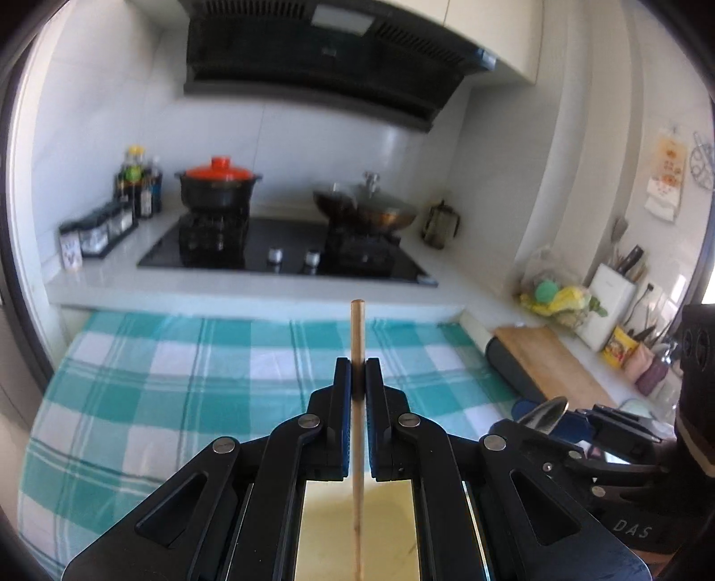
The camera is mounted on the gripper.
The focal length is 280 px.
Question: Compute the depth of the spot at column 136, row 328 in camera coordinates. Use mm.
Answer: Close to 393 mm.

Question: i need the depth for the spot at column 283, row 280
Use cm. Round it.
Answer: It's 57 cm away.

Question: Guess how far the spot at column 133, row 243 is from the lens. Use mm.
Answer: 551 mm.

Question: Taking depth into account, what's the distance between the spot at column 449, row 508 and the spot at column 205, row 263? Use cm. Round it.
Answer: Close to 62 cm.

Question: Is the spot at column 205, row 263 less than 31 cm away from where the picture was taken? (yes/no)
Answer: No

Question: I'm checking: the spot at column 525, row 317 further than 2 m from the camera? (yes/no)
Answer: No

